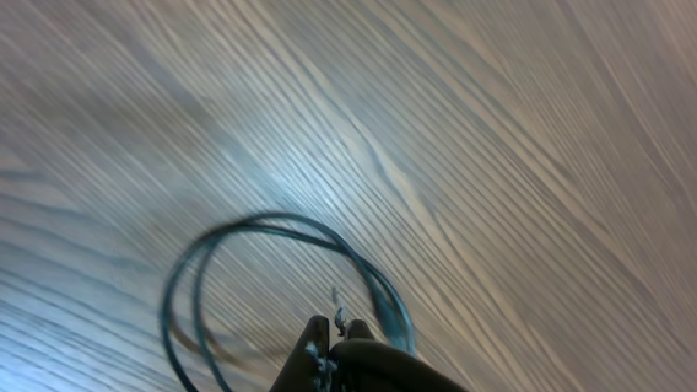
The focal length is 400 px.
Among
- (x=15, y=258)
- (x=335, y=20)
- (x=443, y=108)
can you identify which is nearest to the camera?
(x=15, y=258)

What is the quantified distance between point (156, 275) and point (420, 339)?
198mm

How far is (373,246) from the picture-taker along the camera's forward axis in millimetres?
294

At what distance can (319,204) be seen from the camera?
10.92 inches

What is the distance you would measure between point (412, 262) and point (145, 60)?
0.741 ft

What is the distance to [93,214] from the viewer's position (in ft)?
0.760

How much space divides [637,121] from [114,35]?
0.436 meters

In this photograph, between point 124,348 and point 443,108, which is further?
point 443,108

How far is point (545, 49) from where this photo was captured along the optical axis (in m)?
0.335

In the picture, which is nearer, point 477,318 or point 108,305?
point 108,305

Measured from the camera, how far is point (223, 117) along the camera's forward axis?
0.253m

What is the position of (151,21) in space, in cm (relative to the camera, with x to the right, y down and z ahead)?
(-11.7, -10.4, 23.5)

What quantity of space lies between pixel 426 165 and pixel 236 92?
0.480 feet

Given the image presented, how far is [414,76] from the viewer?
295 millimetres

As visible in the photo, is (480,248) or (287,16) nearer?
(287,16)

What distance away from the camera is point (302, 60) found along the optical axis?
26.7 cm

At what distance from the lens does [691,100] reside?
400 mm

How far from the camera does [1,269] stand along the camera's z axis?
0.219m

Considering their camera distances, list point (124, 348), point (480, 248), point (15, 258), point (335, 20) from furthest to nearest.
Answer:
point (480, 248), point (335, 20), point (124, 348), point (15, 258)

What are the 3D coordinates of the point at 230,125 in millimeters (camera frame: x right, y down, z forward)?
(-75, -45, 254)

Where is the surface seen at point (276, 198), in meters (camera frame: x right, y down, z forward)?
(-0.048, 0.002, 0.267)

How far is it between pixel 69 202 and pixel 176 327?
98 millimetres

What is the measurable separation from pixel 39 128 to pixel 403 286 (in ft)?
0.833
